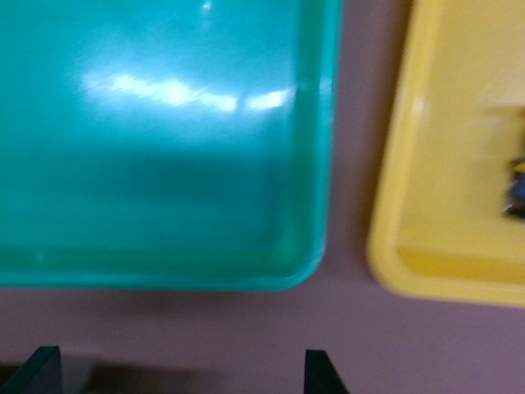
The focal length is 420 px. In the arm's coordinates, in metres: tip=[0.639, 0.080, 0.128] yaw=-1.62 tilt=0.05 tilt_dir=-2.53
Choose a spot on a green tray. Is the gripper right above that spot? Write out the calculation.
Green tray: at (121, 107)
Spot straight below the gripper: (190, 273)
Error right in the image ≈ -0.042 m
Error up in the image ≈ 0.107 m
Image right, in the arm's axes = (cos(yaw), sin(yaw)) = (cos(-1.62), sin(-1.62)) = (-0.049, -0.999)
Image up, in the arm's axes = (-sin(yaw), cos(yaw)) = (0.999, -0.049)
Move = error right × image right + error up × image up = -0.042 × (-0.049, -0.999) + 0.107 × (0.999, -0.049) = (0.109, 0.037) m
Goal = tip + move = (0.639, 0.080) + (0.109, 0.037) = (0.748, 0.117) m
Length of the move = √(0.109² + 0.037²) = 0.115 m
Lined up (within 0.02 m)? 0.115 ≥ 0.02, so no
